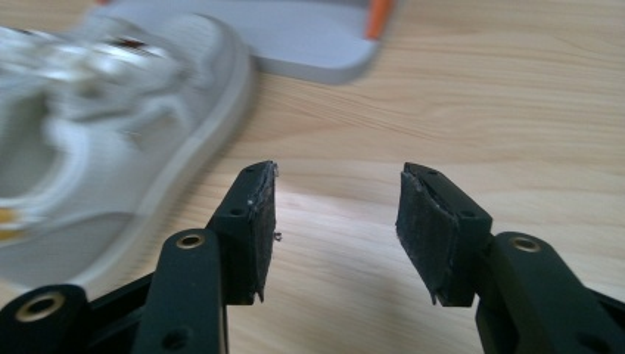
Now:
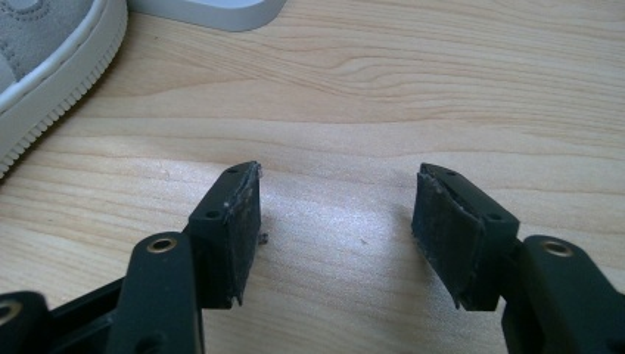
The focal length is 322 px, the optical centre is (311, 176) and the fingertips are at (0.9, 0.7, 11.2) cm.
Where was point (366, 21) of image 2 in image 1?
[448, 71]
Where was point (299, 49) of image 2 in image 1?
[391, 98]
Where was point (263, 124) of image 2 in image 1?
[364, 164]
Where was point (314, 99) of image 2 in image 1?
[406, 142]
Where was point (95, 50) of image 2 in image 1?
[237, 108]
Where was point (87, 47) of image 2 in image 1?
[233, 106]
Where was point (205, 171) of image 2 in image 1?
[321, 203]
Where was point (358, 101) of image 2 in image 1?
[444, 143]
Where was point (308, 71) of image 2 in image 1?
[400, 118]
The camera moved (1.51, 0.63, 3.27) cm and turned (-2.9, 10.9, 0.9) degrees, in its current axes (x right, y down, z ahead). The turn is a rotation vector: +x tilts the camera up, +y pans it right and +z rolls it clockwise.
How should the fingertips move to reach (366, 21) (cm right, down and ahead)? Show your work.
Match in image 1: (448, 71)
Lens distortion: small
With the camera's turn undone = (448, 71) rotated by (2.9, -10.9, -0.9) degrees = (380, 58)
Shift in y = 58 - 21 = 37 px
Pixels from centre = 58 - 176 = -118 px
Depth = (focal length × move down - pixels from centre × move ahead) / shift = (322 × 0.63 - (-118) × 3.27) / 37 = (202.86 - (-385.86)) / 37 = 588.72 / 37 = 15.9 cm
Right of the camera = (x - centre x) × depth / focal length = (366 - 311) × 15.9 / 322 = 2.7 cm
Down from the camera = (y - centre y) × depth / focal length = (21 - 176) × 15.9 / 322 = -7.7 cm
Offset = (right, down, depth) - fingertips = (2.7, -7.7, 15.9) - (0.9, 0.7, 11.2) = (1.8, -8.4, 4.7) cm
Would the fingertips close on that exact spot? no
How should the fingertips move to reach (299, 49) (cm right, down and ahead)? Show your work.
Match in image 1: (391, 98)
Lens distortion: small
With the camera's turn undone = (391, 98) rotated by (2.9, -10.9, -0.9) degrees = (327, 82)
Shift in y = 82 - 49 = 33 px
Pixels from centre = 82 - 176 = -94 px
Depth = (focal length × move down - pixels from centre × move ahead) / shift = (322 × 0.63 - (-94) × 3.27) / 33 = (202.86 - (-307.38)) / 33 = 510.24 / 33 = 15.5 cm
Right of the camera = (x - centre x) × depth / focal length = (299 - 311) × 15.5 / 322 = -0.6 cm
Down from the camera = (y - centre y) × depth / focal length = (49 - 176) × 15.5 / 322 = -6.1 cm
Offset = (right, down, depth) - fingertips = (-0.6, -6.1, 15.5) - (0.9, 0.7, 11.2) = (-1.5, -6.8, 4.3) cm
Would the fingertips close on that exact spot? no
